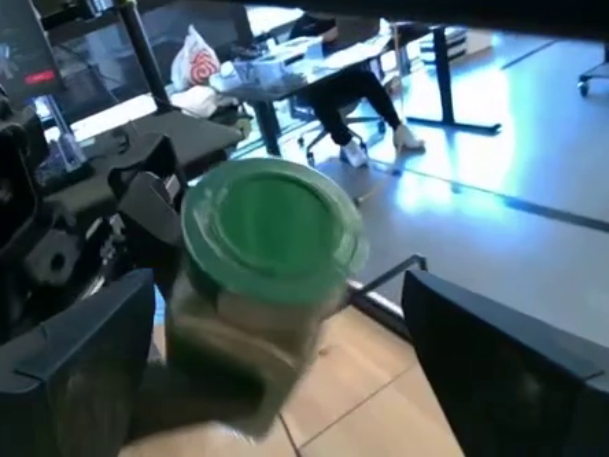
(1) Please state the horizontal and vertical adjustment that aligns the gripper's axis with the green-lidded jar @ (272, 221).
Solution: Left 0.2 cm / up 1.5 cm.
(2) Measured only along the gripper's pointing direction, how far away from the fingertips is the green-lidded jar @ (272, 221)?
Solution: 0.6 cm.
